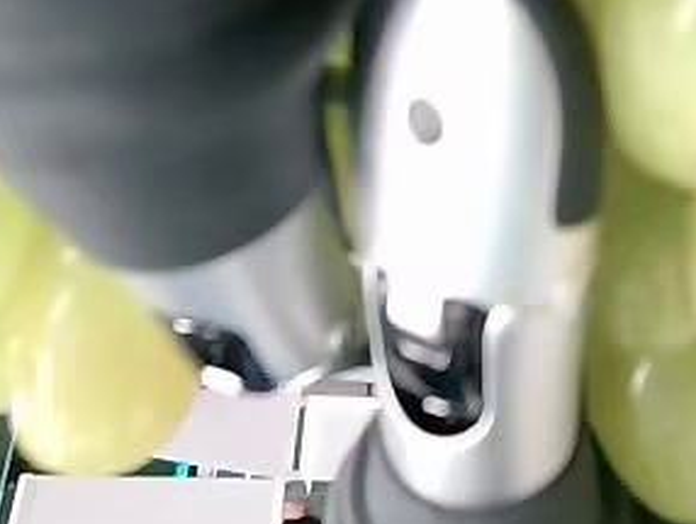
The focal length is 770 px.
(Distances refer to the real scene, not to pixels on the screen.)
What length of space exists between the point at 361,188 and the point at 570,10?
1.13 inches

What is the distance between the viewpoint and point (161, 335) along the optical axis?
0.101m

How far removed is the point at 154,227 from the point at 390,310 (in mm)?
27

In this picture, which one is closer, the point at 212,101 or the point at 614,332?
the point at 212,101

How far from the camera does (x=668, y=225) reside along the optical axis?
82mm

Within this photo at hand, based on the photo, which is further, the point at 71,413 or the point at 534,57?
the point at 71,413

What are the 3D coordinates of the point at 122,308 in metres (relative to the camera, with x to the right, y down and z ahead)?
(-0.027, 0.005, 0.098)

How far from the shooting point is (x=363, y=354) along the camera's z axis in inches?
3.63

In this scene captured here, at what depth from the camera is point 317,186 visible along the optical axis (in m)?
0.076

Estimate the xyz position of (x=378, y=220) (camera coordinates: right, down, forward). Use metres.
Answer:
(0.003, -0.004, 0.080)

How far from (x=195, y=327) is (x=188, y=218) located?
0.017 metres

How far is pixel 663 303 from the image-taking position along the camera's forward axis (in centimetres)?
8.4

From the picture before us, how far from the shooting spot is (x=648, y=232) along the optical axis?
8.3 centimetres

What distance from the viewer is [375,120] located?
0.245 ft

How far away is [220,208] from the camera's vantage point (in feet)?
0.232

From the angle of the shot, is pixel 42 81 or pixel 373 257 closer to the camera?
pixel 42 81

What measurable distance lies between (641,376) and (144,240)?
0.189 ft

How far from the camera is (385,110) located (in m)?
0.073

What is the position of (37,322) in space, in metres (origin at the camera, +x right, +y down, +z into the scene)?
(-0.037, 0.007, 0.099)

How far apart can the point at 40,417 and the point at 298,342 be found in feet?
0.126
